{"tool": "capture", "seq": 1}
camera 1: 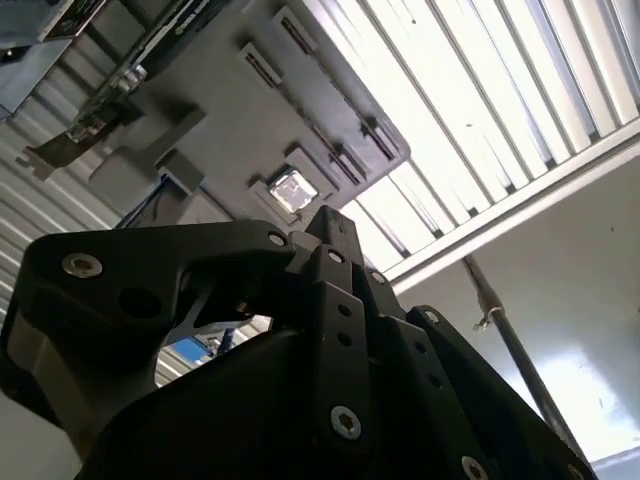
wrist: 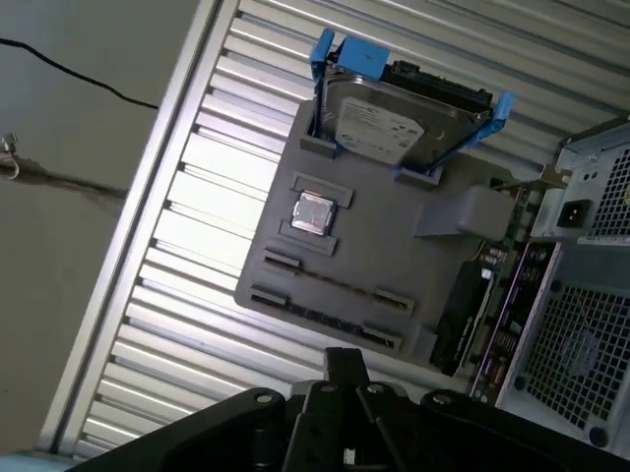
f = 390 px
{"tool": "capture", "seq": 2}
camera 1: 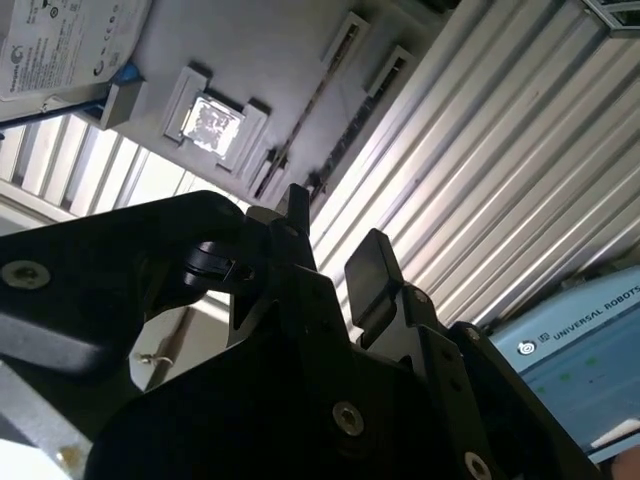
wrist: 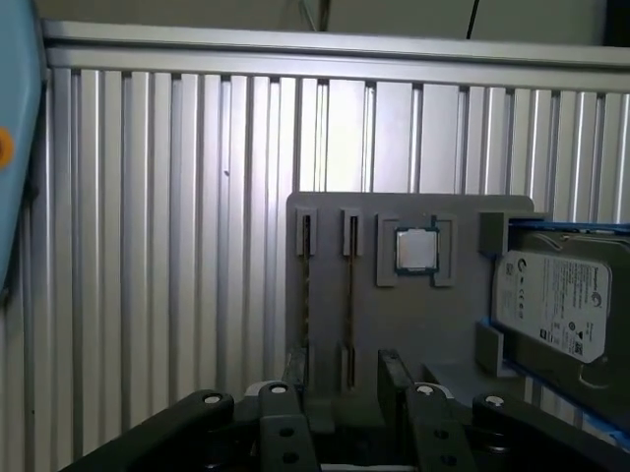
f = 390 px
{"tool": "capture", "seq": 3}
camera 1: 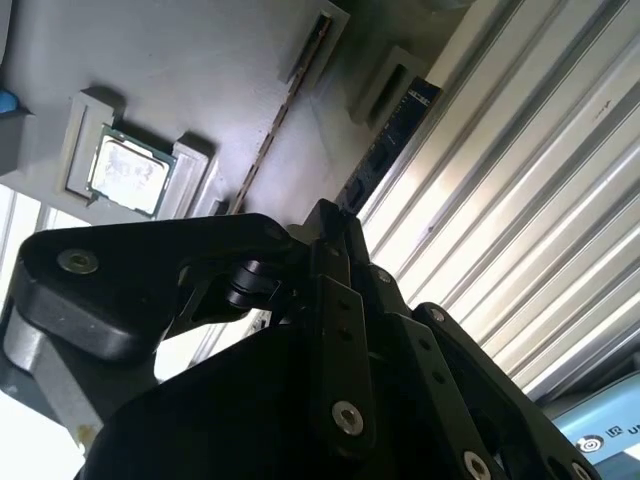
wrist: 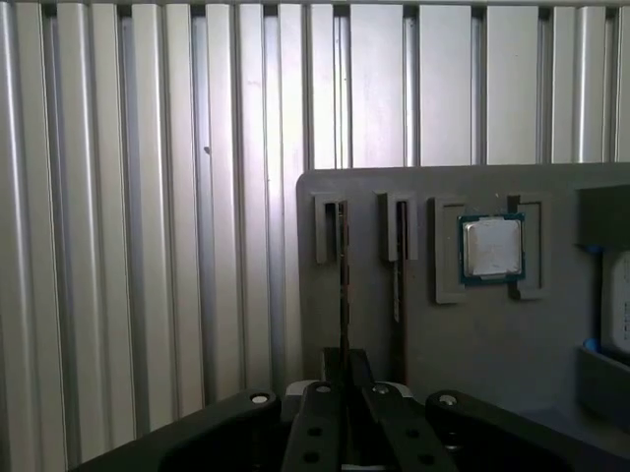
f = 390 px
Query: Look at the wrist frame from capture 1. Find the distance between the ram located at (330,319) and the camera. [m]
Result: The ram located at (330,319) sits about 0.366 meters away.
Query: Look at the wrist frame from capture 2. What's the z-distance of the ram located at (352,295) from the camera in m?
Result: Somewhere near 0.317 meters.
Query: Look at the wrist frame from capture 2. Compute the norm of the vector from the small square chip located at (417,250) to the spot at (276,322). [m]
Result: 0.131 meters
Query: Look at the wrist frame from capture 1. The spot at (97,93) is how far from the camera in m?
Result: The depth is 1.175 meters.
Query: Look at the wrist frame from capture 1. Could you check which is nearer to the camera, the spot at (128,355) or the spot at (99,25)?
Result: The spot at (128,355) is closer to the camera.
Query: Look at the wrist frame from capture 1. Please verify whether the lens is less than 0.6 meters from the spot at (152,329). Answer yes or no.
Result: yes
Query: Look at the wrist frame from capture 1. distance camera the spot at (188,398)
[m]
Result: 0.374 meters.
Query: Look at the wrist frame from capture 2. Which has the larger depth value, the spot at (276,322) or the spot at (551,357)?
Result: The spot at (276,322), I'd say.
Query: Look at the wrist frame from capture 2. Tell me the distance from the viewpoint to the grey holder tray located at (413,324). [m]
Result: 0.324 meters from the camera.
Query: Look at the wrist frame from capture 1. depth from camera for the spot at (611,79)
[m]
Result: 0.378 meters, roughly.
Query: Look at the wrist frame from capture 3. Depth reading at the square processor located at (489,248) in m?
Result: It's 0.207 meters away.
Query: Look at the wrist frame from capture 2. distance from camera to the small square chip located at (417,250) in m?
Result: About 0.309 meters from the camera.
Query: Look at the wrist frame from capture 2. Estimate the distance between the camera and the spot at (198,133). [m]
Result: Its depth is about 0.317 meters.
